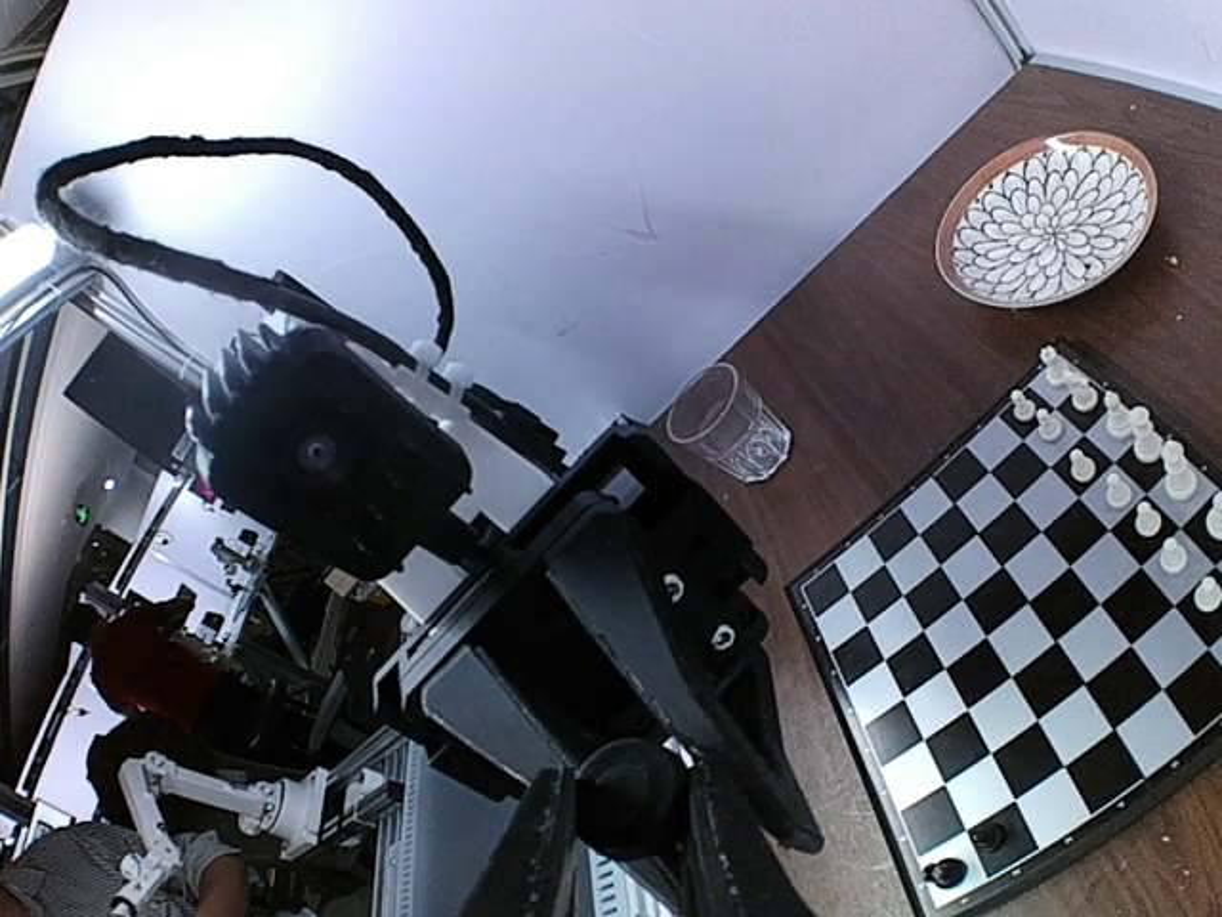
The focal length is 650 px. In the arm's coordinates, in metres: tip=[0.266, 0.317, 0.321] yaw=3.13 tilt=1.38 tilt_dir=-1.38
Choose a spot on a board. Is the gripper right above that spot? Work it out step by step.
Board: at (1020, 673)
Going straight down, the gripper lands at: (631, 801)
Gap right in the picture ≈ 0.021 m
Gap up in the picture ≈ 0.117 m
Picture right, in the arm's axes = (cos(yaw), sin(yaw)) = (cos(3.13), sin(3.13)) = (-1.000, 0.012)
Picture up, in the arm's axes = (-sin(yaw), cos(yaw)) = (-0.012, -1.000)
Move = gap right × picture right + gap up × picture up = 0.021 × (-1.000, 0.012) + 0.117 × (-0.012, -1.000) = (-0.022, -0.117) m
New position = tip + move = (0.266, 0.317) + (-0.022, -0.117) = (0.244, 0.200) m
Distance to move = √((-0.022)² + (-0.117)²) = 0.119 m
Lined up (within 0.02 m)? 0.119 ≥ 0.02, so no
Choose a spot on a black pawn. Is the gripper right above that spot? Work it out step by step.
Black pawn: at (944, 874)
Going straight down, the gripper lands at: (631, 801)
Gap right in the picture ≈ -0.052 m (measured parallel to the ground, though from here the point appears right of the landing spot)
Gap up in the picture ≈ 0.025 m (measured parallel to the ground, though from here the point appears below the landing spot)
Picture right, in the arm's axes = (cos(yaw), sin(yaw)) = (cos(3.13), sin(3.13)) = (-1.000, 0.012)
Picture up, in the arm's axes = (-sin(yaw), cos(yaw)) = (-0.012, -1.000)
Move = gap right × picture right + gap up × picture up = -0.052 × (-1.000, 0.012) + 0.025 × (-0.012, -1.000) = (0.052, -0.026) m
New position = tip + move = (0.266, 0.317) + (0.052, -0.026) = (0.318, 0.291) m
Distance to move = √(0.052² + (-0.026)²) = 0.058 m
Lined up (within 0.02 m)? 0.058 ≥ 0.02, so no
